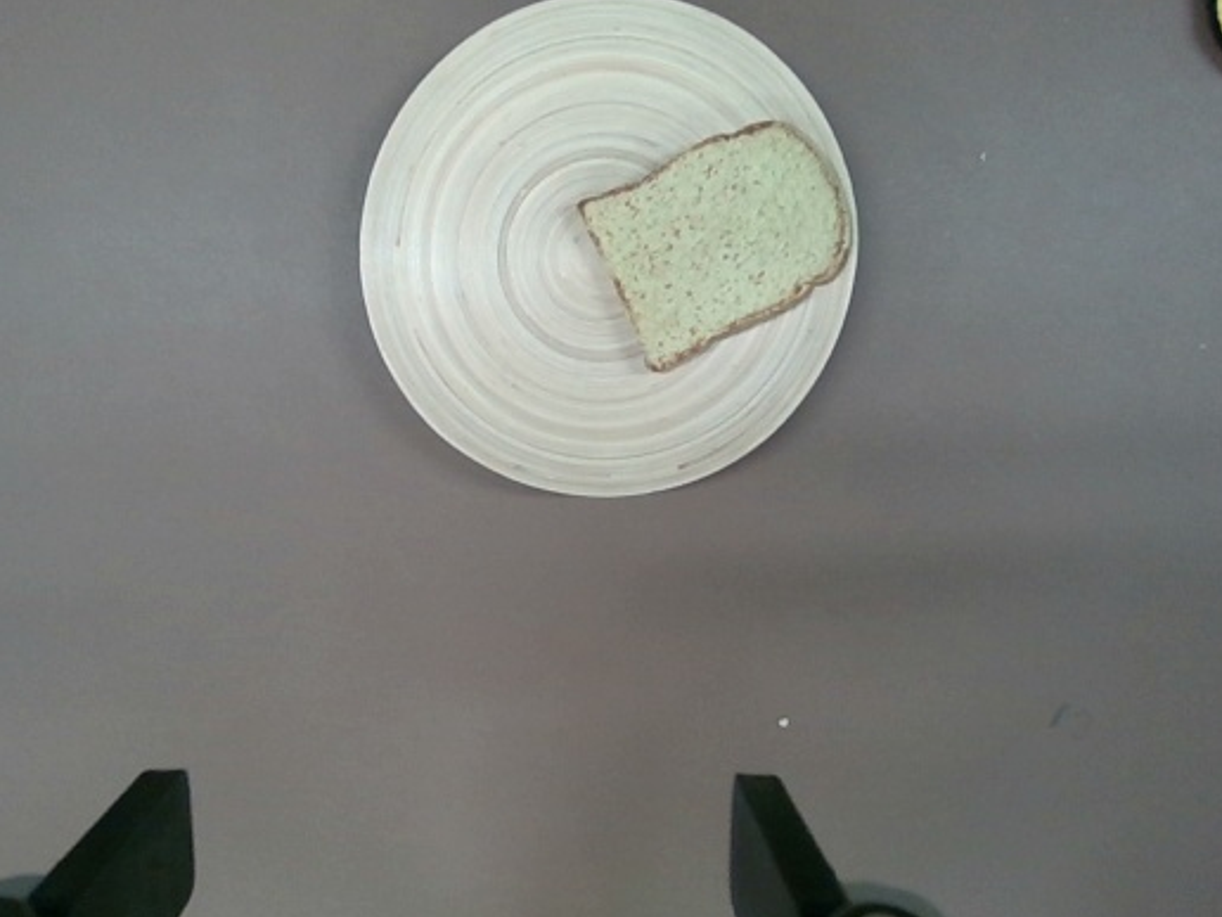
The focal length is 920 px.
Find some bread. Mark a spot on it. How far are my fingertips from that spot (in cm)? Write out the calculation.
Where the fingertips would meet: at (461, 829), depth ≈ 16.4 cm
Bread: at (718, 240), depth ≈ 55.7 cm
Forward = object depth − fingertip depth = 55.7 − 16.4 = 39.3 cm
Right of the fingertips ≈ 13.2 cm
Down from the fingertips ≈ -20.9 cm
Distance = √(forward² + right² + down²) = √(39.3² + 13.2² + (-20.9)²) = 46.4 cm
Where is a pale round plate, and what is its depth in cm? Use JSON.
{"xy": [498, 323], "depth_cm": 59.9}
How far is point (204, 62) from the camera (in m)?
0.591
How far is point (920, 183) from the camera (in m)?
0.582
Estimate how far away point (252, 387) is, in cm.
62.5
